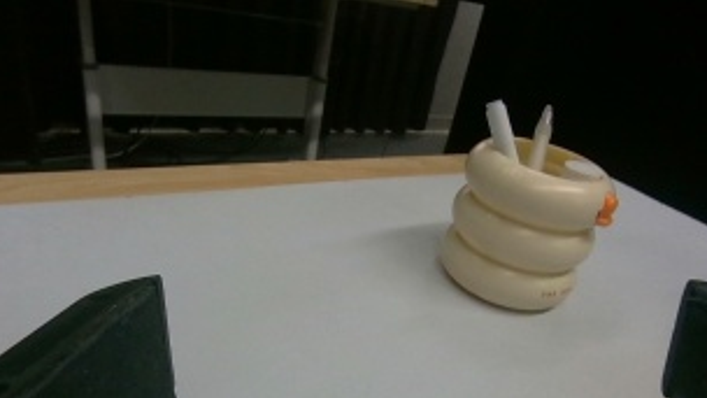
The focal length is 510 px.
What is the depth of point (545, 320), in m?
0.357
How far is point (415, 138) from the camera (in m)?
2.813
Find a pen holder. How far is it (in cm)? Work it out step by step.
Location: (529, 212)
Edge pixels: (453, 201), (592, 247)
Apparent size = √((592 - 453)² + (247 - 201)²) = 146 px
Actual size ≈ 9.8 cm
Distance = focal length · actual size / apparent size = 510 · 9.8 / 146 = 34.2 cm
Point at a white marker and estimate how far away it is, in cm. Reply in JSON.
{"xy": [498, 119], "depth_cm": 32.4}
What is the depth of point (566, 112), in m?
1.187
